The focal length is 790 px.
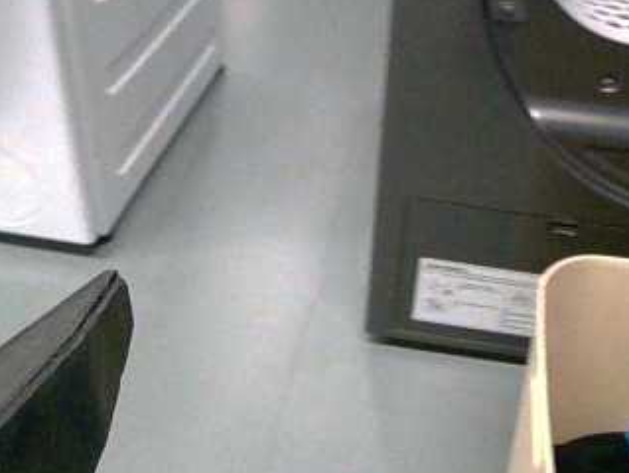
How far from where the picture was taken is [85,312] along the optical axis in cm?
9.5

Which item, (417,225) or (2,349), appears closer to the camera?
(2,349)

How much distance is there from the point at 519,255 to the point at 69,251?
53.5cm

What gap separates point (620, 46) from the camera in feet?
1.910

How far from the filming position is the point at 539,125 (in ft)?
2.046

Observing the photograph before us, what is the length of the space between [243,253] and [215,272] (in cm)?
4.6

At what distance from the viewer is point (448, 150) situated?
0.659m

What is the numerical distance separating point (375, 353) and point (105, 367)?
2.433 feet

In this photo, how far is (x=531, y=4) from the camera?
1.880 feet

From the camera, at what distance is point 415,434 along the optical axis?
0.741m

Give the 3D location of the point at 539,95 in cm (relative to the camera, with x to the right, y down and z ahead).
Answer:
(18.1, -11.3, 61.4)

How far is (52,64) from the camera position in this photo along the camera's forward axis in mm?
782

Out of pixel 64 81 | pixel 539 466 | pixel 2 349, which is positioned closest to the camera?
pixel 2 349

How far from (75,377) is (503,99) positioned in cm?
57.8

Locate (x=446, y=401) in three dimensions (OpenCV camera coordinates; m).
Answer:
(0.129, 0.158, 0.771)

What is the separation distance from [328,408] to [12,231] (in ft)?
1.444

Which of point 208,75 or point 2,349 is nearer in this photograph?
point 2,349

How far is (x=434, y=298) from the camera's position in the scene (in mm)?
765

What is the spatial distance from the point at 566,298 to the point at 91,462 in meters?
0.550

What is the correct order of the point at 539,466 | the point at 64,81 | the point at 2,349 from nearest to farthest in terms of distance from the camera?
the point at 2,349 → the point at 539,466 → the point at 64,81

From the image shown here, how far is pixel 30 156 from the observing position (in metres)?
0.865

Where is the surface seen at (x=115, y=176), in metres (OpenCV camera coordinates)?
(-0.240, -0.074, 0.970)
